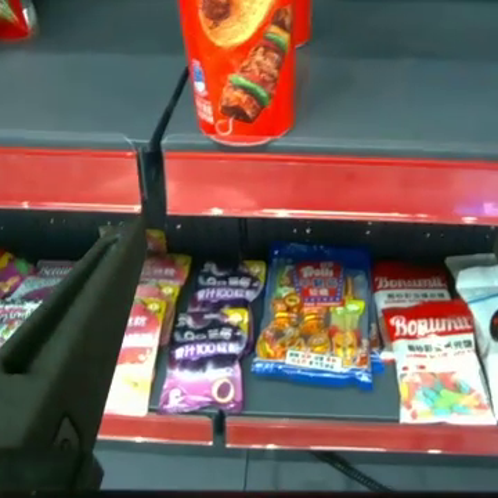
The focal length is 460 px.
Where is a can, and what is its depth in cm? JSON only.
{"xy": [237, 29], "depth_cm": 24.1}
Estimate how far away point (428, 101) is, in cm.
33.5
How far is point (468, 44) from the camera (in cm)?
40.9
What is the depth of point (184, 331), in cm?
65.3
